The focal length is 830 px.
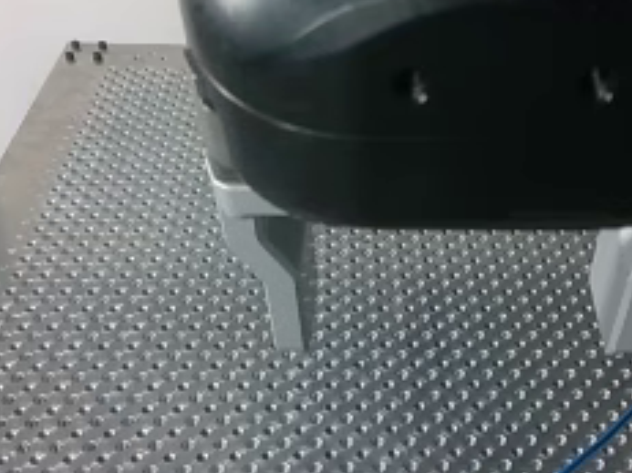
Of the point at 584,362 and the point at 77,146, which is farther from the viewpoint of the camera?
the point at 77,146

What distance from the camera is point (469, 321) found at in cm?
62.0

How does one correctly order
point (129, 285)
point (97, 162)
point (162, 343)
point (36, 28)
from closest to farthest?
1. point (162, 343)
2. point (129, 285)
3. point (97, 162)
4. point (36, 28)

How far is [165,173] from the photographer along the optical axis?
787 millimetres

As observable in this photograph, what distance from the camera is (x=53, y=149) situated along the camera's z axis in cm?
82.3

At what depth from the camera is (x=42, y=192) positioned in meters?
0.763

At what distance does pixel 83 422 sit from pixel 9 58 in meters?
1.087

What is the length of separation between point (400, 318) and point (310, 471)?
0.156 meters

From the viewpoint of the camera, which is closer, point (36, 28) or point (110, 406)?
point (110, 406)

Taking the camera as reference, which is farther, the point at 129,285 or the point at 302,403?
the point at 129,285

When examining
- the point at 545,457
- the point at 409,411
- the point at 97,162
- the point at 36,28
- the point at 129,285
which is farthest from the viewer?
the point at 36,28

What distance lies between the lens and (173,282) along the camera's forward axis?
66.0 centimetres

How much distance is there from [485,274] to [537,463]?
0.191 m

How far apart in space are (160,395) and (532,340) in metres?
0.268

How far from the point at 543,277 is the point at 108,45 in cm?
60.3

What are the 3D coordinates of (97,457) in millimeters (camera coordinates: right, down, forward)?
(-135, 138, 524)

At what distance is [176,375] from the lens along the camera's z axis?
0.580 meters

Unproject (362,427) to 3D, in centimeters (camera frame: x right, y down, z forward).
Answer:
(3.0, 12.6, 53.8)

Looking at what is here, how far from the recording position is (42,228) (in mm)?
720

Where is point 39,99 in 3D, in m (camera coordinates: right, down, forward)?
(-0.282, -0.139, 0.900)

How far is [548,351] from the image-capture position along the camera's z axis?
1.939 feet

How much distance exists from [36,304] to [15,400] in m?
0.097

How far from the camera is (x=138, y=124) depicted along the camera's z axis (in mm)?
863
